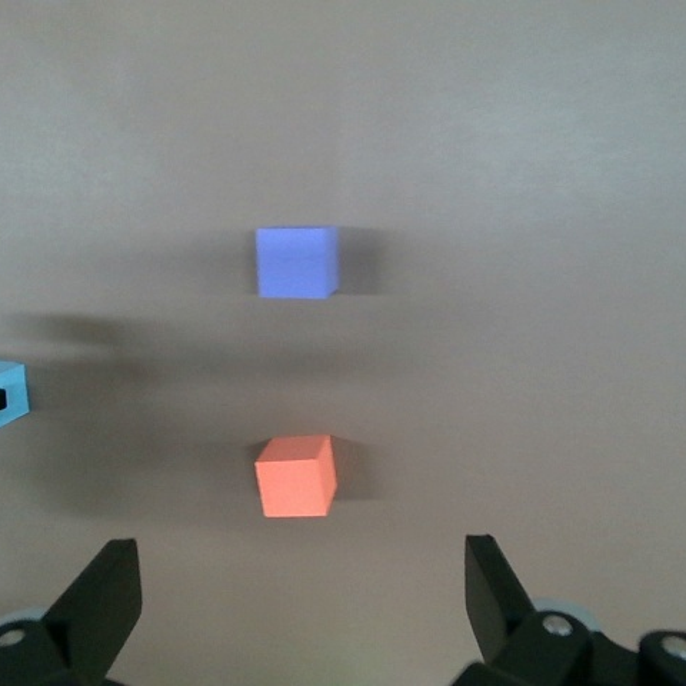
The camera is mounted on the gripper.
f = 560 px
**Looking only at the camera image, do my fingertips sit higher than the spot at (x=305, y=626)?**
Yes.

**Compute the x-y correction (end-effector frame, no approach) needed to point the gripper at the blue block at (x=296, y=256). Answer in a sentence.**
Jog 23 mm to the left and 99 mm up.

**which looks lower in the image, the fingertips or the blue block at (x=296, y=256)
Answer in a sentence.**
In the image, the fingertips appear lower than the blue block at (x=296, y=256).

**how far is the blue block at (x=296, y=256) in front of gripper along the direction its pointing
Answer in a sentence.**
That'd be 323 mm.

